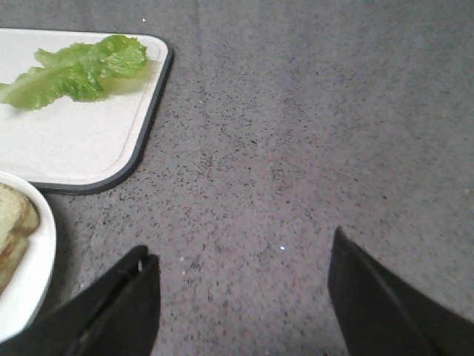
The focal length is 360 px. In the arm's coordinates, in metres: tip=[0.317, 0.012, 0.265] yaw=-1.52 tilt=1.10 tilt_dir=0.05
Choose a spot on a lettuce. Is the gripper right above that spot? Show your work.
Lettuce: at (71, 72)
Spot straight below the gripper: below the picture
Offset right in the picture: about -0.179 m
Offset up in the picture: about 0.285 m
Picture right, in the arm's axes = (cos(yaw), sin(yaw)) = (cos(-1.52), sin(-1.52)) = (0.051, -0.999)
Picture up, in the arm's axes = (-sin(yaw), cos(yaw)) = (0.999, 0.051)
Move = offset right * picture right + offset up * picture up = -0.179 * (0.051, -0.999) + 0.285 * (0.999, 0.051) = (0.276, 0.193) m
New position = tip + move = (0.317, 0.012) + (0.276, 0.193) = (0.593, 0.205) m
Length of the move = sqrt(0.276^2 + 0.193^2) = 0.337 m
Lined up (within 0.02 m)? 0.337 >= 0.02, so no
